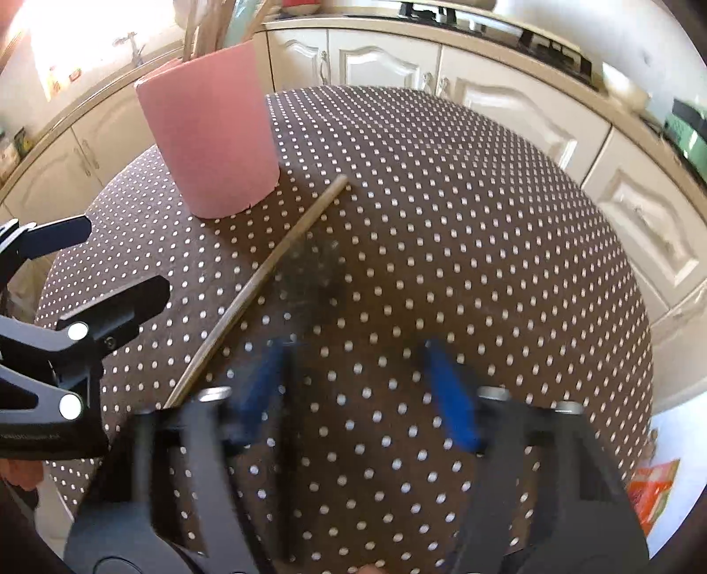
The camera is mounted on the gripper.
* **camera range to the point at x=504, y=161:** 20.6 cm.
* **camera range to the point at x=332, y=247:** 15.0 cm.
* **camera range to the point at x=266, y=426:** 9.9 cm.
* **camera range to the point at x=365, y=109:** 25.4 cm.
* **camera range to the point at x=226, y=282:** 13.7 cm.
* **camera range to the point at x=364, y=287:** 13.6 cm.
